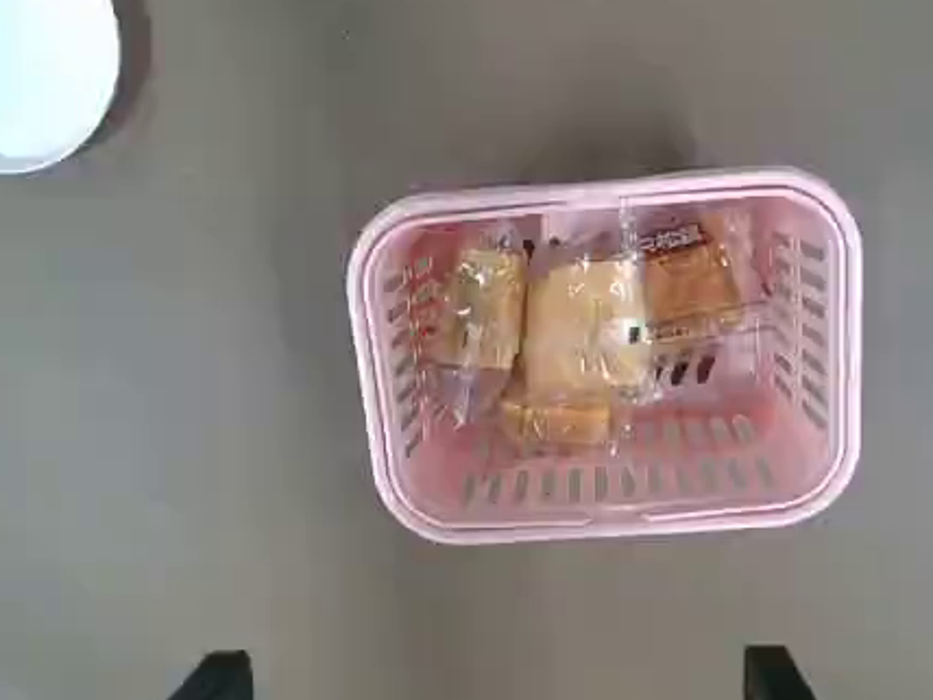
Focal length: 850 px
### Is the width of the pink basket at (750, 445) under 59 centimetres?
yes

### Which horizontal direction must the pink basket at (750, 445) itself travel to be centred in the picture?
left

